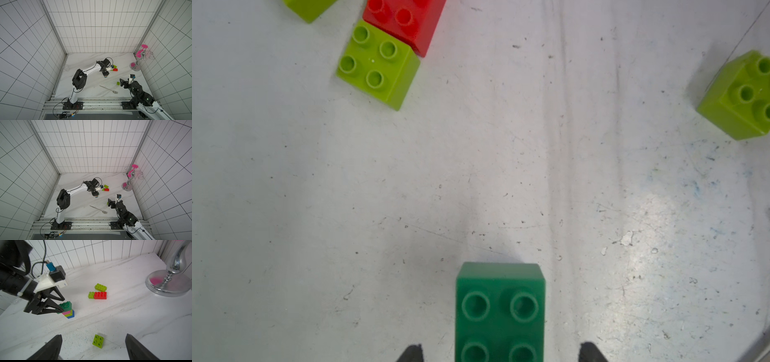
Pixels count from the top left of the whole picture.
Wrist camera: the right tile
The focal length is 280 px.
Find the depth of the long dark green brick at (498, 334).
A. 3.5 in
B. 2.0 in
A.
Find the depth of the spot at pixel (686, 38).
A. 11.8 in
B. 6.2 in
B.
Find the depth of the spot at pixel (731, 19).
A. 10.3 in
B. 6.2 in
B.
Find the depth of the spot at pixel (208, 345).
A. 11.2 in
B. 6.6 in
B.
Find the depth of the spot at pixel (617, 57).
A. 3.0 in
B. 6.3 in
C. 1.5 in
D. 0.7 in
B.
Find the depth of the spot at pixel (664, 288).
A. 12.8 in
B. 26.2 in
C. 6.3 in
C.
